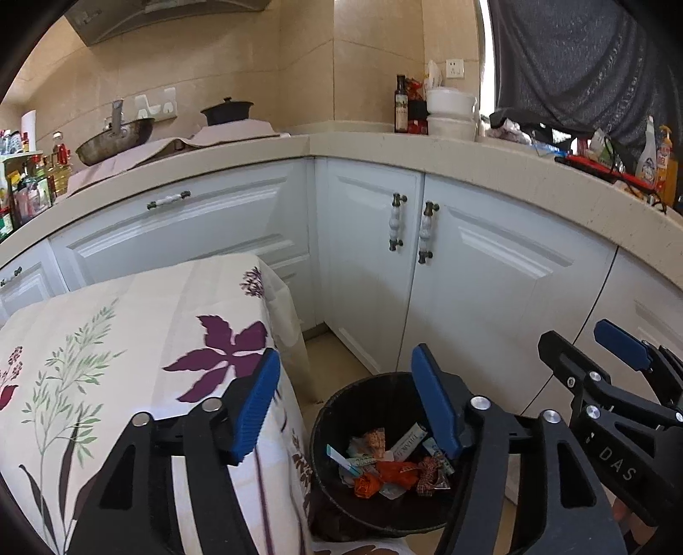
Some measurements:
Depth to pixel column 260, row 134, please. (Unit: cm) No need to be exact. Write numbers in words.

Sixty-six centimetres.

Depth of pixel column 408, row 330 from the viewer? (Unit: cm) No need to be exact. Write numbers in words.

Sixty centimetres.

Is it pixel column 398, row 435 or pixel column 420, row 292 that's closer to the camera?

Pixel column 398, row 435.

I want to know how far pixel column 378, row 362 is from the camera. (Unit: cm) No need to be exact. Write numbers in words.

Seventy-seven centimetres.

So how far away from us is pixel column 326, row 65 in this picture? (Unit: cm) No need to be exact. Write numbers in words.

Sixty-four centimetres.

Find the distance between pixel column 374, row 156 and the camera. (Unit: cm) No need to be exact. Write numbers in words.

Forty-seven centimetres.

